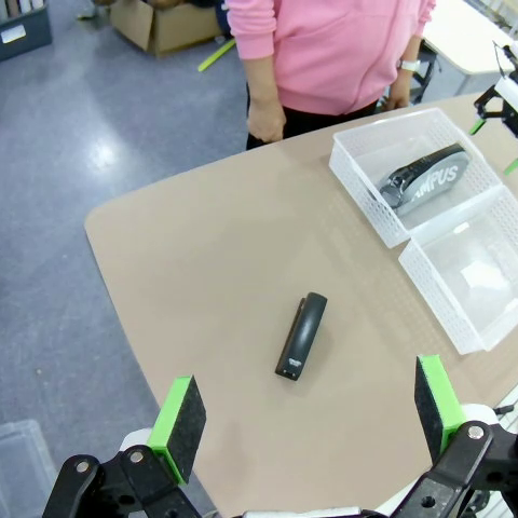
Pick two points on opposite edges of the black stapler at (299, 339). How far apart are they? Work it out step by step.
True span: about 11.8 cm
Opposite edges: (286, 376), (316, 293)
Span in the image = sqrt((316 - 286)^2 + (376 - 293)^2) = 88 px
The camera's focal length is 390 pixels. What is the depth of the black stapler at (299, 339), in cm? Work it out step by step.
Distance from the camera = focal length * true span / span in the image = 390 * 11.8 / 88 = 52.3 cm
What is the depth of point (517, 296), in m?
0.653
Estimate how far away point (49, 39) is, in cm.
201.0
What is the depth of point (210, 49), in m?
2.160
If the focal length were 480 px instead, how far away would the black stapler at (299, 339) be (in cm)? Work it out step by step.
Distance from the camera = focal length * true span / span in the image = 480 * 11.8 / 88 = 64.4 cm
